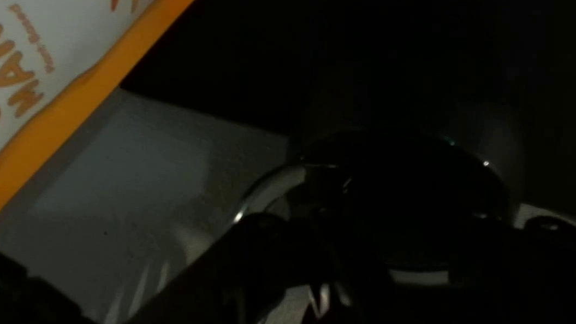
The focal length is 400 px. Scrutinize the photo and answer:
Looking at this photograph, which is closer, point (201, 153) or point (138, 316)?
point (138, 316)

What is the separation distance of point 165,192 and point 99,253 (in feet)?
0.160

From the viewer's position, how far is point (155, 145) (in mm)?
266

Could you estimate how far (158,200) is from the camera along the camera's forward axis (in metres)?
0.238

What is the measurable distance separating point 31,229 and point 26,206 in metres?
0.016

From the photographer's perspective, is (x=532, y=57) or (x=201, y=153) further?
(x=201, y=153)

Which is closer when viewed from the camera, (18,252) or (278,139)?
(18,252)

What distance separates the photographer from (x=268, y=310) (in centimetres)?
12.0

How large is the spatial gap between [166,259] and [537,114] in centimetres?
22.9

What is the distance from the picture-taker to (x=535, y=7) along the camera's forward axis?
19.2 cm

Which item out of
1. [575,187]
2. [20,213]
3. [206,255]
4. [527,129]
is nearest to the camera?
[206,255]

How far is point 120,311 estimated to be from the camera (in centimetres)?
19.2

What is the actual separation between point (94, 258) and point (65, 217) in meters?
0.031

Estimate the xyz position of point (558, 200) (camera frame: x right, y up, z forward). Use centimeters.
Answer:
(19.4, -2.8, 28.0)

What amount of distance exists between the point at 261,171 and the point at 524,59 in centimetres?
16.8

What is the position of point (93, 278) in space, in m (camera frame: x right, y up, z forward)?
(-0.095, -0.057, 0.201)

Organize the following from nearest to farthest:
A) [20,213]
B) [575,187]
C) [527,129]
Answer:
1. [20,213]
2. [527,129]
3. [575,187]

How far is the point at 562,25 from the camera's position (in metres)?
0.196

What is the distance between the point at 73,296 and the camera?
19.4 cm

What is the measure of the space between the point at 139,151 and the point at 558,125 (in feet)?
0.854

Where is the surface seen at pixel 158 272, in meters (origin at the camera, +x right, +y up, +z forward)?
(-0.066, -0.056, 0.208)

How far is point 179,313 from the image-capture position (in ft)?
0.281

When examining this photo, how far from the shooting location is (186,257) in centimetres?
21.6
